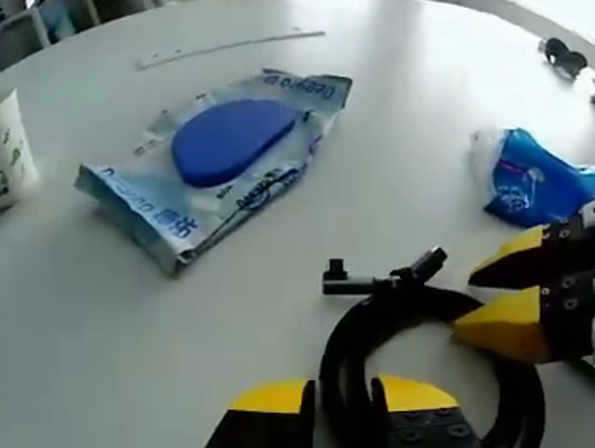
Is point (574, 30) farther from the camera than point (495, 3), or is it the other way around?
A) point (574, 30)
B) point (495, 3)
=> B)
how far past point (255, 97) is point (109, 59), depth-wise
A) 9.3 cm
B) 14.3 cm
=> B)
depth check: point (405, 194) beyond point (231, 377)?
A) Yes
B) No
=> A)
